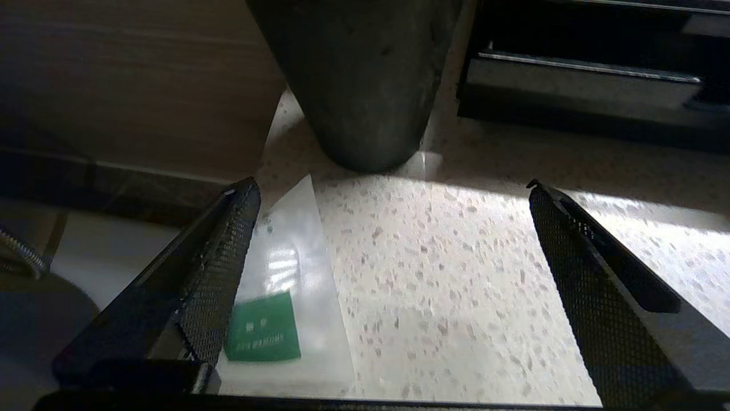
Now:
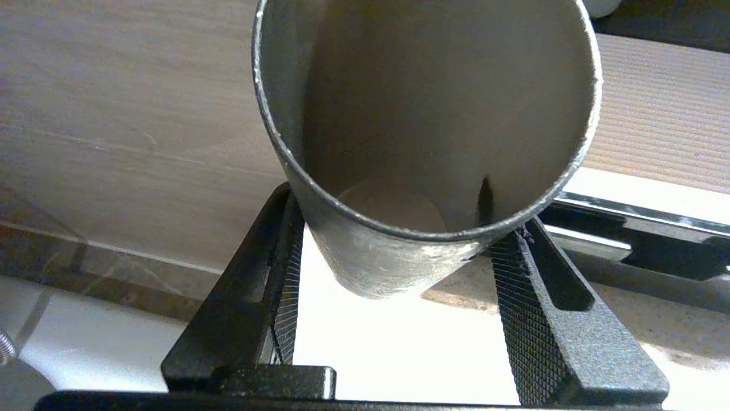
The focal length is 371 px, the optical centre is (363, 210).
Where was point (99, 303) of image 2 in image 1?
[116, 220]
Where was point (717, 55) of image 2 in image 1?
out of view
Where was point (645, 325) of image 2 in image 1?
[697, 176]
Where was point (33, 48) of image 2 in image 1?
out of view
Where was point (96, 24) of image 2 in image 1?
out of view
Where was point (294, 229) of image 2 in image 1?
on the gripper
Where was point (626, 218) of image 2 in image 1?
[693, 24]
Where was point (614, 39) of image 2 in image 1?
out of view
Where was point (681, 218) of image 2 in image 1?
out of view
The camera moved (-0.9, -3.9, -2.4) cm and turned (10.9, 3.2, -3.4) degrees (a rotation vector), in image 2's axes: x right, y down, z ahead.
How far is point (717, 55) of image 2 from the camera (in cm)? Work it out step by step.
In image 1: out of view, so can't triangulate
Estimated depth: about 24.4 cm
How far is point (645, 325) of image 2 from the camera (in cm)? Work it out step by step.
In image 1: (697, 176)
Lens distortion: too large to triangulate
Estimated depth: about 21.5 cm
